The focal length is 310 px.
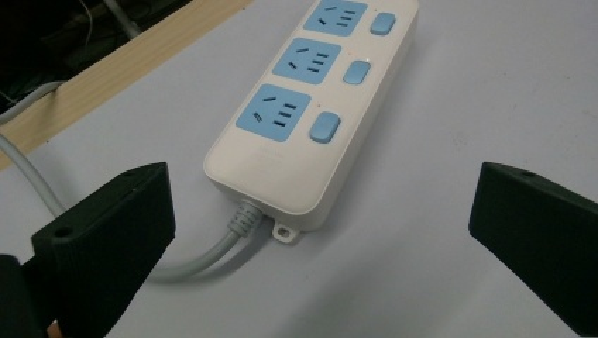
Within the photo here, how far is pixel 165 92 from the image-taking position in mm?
246

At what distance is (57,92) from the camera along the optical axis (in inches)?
12.21

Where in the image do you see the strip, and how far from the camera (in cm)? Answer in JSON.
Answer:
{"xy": [310, 106], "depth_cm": 17.2}

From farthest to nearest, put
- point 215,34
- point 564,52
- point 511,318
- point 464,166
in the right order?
point 215,34
point 564,52
point 464,166
point 511,318

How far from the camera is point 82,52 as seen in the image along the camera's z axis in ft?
4.322

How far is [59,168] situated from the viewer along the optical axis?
8.96 inches

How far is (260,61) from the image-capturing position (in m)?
0.243

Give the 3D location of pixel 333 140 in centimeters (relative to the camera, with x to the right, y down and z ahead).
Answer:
(1.8, -1.5, 16.0)

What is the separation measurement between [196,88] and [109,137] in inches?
3.02

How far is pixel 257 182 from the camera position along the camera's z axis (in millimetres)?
156

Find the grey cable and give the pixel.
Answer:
(212, 254)

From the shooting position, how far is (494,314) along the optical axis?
134 mm

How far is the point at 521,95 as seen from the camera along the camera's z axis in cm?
18.4

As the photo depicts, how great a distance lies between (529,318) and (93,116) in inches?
12.28

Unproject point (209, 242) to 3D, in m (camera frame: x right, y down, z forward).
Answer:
(-0.052, 0.042, 0.176)

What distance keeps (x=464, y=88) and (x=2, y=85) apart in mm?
1572

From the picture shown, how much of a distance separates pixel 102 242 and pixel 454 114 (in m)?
0.190

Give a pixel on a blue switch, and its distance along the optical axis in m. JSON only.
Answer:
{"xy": [325, 127], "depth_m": 0.161}

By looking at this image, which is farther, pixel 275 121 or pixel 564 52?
pixel 564 52

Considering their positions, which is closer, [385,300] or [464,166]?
[385,300]
